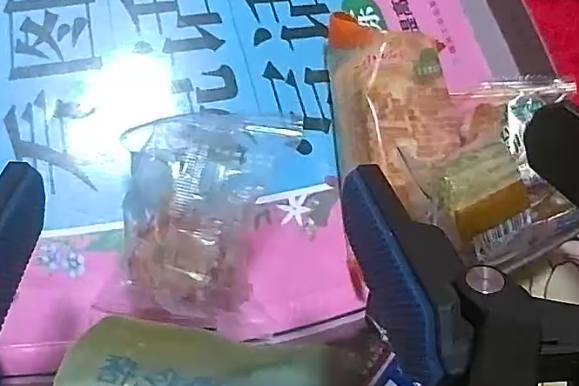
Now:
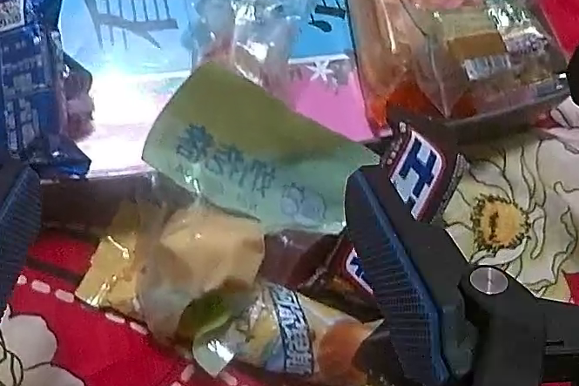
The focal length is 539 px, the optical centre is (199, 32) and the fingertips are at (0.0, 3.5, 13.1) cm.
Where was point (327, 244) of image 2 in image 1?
out of view
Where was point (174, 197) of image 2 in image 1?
out of view
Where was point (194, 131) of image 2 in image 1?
[117, 360]
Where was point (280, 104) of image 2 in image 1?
[222, 334]
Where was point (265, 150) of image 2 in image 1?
[209, 368]
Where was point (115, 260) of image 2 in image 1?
out of view
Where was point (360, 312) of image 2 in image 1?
out of view
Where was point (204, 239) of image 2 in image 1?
out of view
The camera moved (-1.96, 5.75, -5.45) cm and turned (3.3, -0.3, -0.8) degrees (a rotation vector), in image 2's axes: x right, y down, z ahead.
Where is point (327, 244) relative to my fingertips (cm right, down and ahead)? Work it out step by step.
Same point in image 1: out of view, so can't triangulate
Estimated depth ≈ 17.3 cm
Right of the camera ≈ 4.4 cm
Down from the camera ≈ 7.3 cm
From the fingertips = (right, down, depth) - fingertips = (4.4, 7.3, 17.3) - (0.0, 3.5, 13.1) = (4.4, 3.8, 4.2) cm
Would the fingertips close on that exact spot? no
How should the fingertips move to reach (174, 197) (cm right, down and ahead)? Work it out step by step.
Same point in image 1: out of view, so can't triangulate
Estimated depth ≈ 15.4 cm
Right of the camera ≈ -0.7 cm
Down from the camera ≈ 4.9 cm
From the fingertips = (right, down, depth) - fingertips = (-0.7, 4.9, 15.4) - (0.0, 3.5, 13.1) = (-0.7, 1.4, 2.3) cm
Would the fingertips close on that exact spot? no
